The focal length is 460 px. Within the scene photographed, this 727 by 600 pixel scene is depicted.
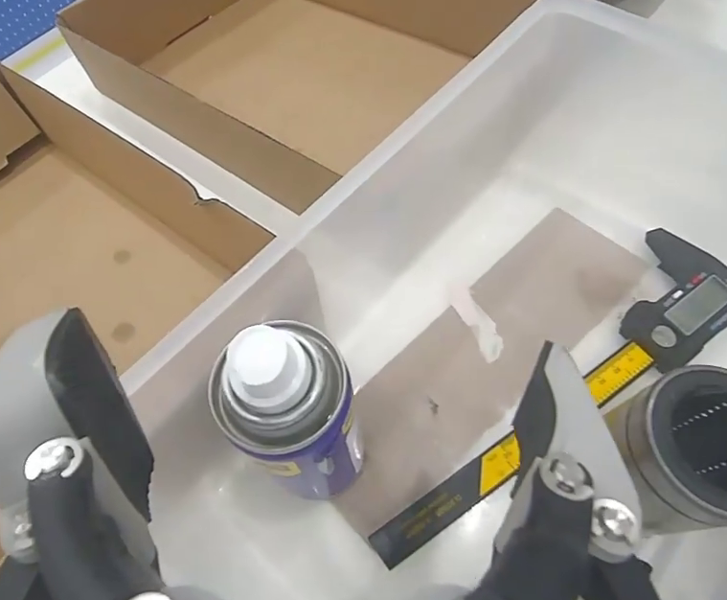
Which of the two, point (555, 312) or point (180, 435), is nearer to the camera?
point (180, 435)

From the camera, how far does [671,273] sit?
0.848ft

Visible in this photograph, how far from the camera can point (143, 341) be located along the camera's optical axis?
25.0 cm

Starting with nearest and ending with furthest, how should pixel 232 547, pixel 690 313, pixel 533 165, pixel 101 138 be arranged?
pixel 232 547 < pixel 690 313 < pixel 101 138 < pixel 533 165

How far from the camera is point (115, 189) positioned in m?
0.31

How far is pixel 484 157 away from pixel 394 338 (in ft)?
0.38

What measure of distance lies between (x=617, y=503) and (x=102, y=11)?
0.46 metres

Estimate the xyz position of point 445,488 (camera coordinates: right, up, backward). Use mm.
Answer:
(37, -85, -207)

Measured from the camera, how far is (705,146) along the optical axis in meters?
0.23

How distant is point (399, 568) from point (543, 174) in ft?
0.79

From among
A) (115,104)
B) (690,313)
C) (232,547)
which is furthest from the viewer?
(115,104)

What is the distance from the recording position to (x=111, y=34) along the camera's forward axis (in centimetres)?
36.3

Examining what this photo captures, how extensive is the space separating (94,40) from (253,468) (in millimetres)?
365

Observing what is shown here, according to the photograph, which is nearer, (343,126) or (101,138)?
(101,138)

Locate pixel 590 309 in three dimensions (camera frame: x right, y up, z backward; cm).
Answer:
(12.0, -0.5, -25.6)

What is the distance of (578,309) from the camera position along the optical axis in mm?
256

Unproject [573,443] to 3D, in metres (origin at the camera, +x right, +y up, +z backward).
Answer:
(0.043, -0.029, -0.096)

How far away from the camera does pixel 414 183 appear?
22.0 cm

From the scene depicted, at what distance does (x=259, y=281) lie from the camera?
16.4 centimetres

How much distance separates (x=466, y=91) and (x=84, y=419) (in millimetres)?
203

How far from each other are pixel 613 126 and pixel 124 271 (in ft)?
0.95

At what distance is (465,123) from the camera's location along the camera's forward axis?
0.23 metres
